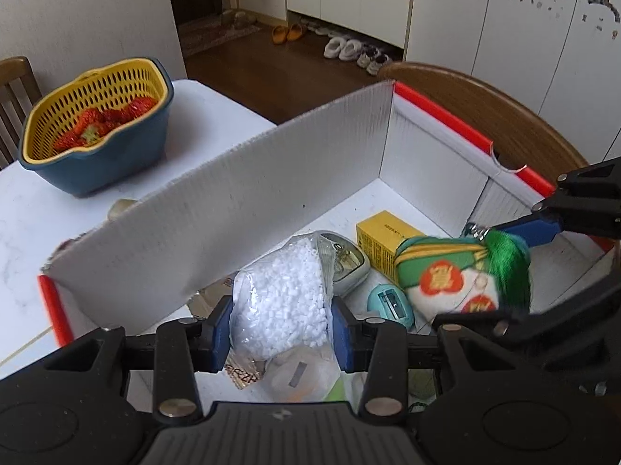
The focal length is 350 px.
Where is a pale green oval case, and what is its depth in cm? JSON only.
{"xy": [350, 263], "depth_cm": 25.7}
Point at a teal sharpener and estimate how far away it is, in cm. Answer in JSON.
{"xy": [390, 306], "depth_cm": 23.4}
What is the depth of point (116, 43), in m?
0.985
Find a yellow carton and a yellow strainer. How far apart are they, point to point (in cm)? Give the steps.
Yellow carton: pixel (384, 240), depth ~ 24.1 cm
Yellow strainer: pixel (96, 94), depth ~ 39.1 cm
Offset across the image ~ 35.8 cm
Depth offset = 39.1 - 24.1 = 15.0 cm
Straight-line distance = sqrt(offset across the image**2 + depth offset**2) = sqrt(35.8**2 + 15.0**2) = 38.8 cm
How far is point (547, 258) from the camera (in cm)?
20.4
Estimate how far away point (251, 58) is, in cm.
215.2
